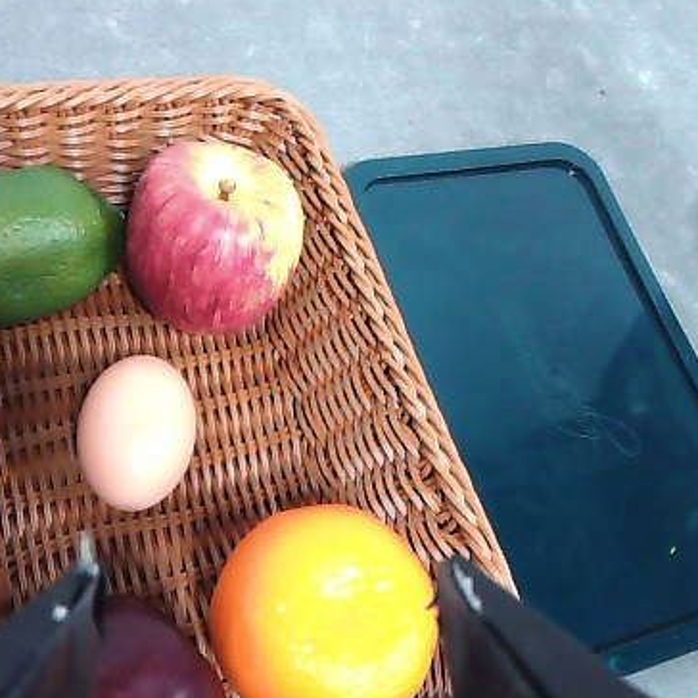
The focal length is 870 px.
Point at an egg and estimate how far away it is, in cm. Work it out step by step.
Pixel: (137, 411)
Edge pixels: (136, 355), (136, 509)
Size in the image = 509 − 355 = 154 px
Real size ≈ 5.9 cm
Depth = focal length × real size / size in the image = 870 × 5.9 / 154 = 33.3 cm
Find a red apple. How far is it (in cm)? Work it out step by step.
Pixel: (213, 219)
Edge pixels: (214, 142), (214, 332)
Size in the image = 332 − 142 = 190 px
Real size ≈ 7.6 cm
Depth = focal length × real size / size in the image = 870 × 7.6 / 190 = 34.8 cm
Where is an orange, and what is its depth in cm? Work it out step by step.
Pixel: (325, 622)
Edge pixels: (234, 552), (417, 689)
Size in the image = √((417 − 234)² + (689 − 552)²) = 229 px
Real size ≈ 7.5 cm
Depth = focal length × real size / size in the image = 870 × 7.5 / 229 = 28.5 cm
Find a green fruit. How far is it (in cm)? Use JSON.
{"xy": [10, 244], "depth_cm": 31.8}
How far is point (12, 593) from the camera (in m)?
0.32
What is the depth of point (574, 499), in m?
0.40
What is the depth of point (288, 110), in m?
0.38
